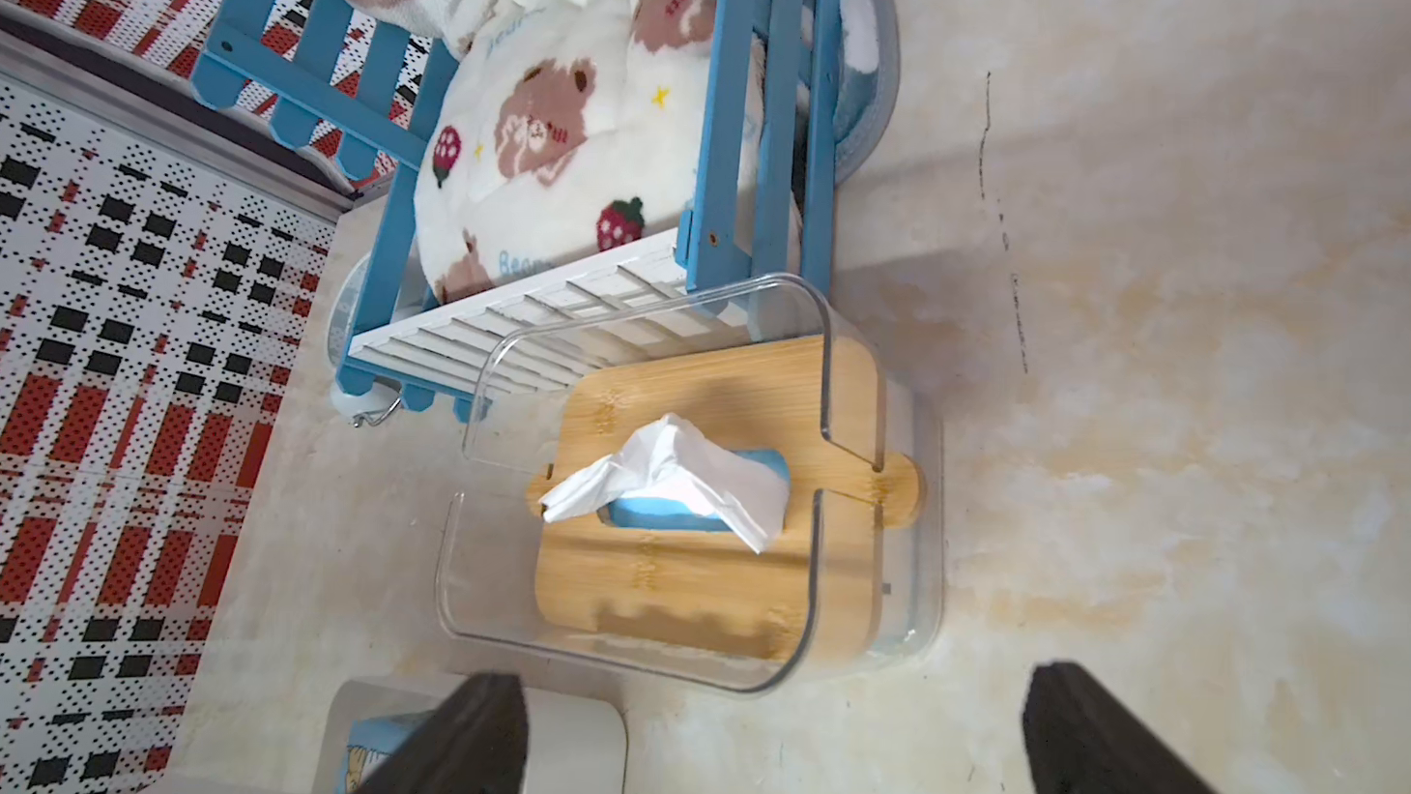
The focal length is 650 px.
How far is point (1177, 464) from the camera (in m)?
0.23
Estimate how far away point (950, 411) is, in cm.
28.3
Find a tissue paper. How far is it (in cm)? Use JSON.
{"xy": [666, 465], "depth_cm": 23.7}
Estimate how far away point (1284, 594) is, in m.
0.21
